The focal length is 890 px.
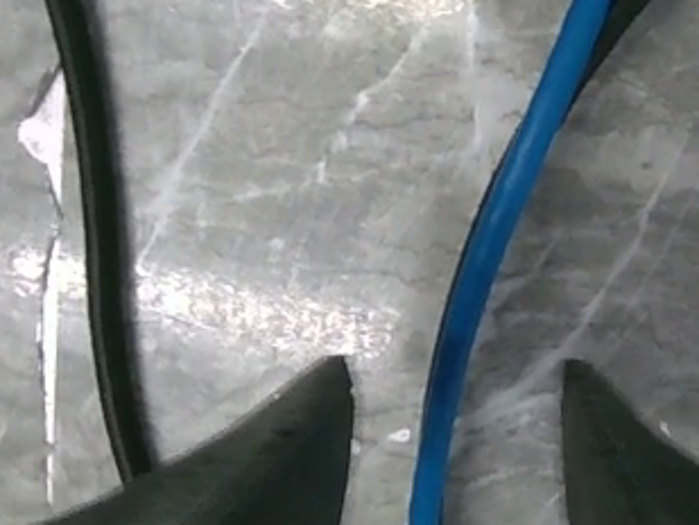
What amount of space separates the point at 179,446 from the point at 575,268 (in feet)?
0.32

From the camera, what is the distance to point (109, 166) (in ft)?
0.62

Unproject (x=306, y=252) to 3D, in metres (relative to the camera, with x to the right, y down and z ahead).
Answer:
(-0.008, -0.002, 0.185)

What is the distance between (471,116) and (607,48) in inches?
1.14

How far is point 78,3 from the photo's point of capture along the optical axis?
0.18m

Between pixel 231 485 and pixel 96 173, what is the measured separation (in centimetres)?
11.0

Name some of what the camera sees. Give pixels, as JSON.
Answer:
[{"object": "blue cable", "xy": [534, 123]}]

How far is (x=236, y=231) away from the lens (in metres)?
0.19

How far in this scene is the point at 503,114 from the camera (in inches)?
6.62

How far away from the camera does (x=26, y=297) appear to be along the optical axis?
203 mm

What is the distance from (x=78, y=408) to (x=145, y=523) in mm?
132

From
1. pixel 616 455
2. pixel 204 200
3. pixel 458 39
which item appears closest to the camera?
pixel 616 455

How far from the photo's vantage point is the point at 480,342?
0.18 m

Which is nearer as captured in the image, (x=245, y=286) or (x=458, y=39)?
(x=458, y=39)

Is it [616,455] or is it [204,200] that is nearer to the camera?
[616,455]

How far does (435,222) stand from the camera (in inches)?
6.97

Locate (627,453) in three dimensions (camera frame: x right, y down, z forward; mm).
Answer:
(31, 22, 97)

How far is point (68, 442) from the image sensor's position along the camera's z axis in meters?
0.21
